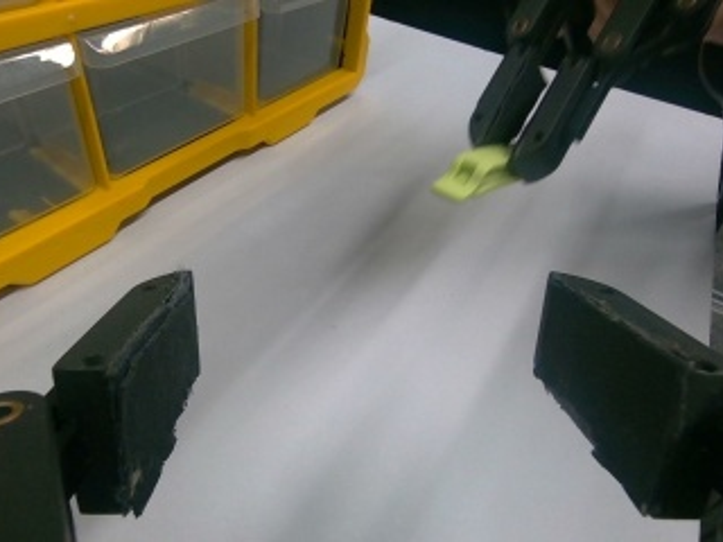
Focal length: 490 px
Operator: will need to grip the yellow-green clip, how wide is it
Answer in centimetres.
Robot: The yellow-green clip: about 1.6 cm.
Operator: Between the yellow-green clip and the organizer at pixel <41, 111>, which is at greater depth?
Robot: The organizer is more distant.
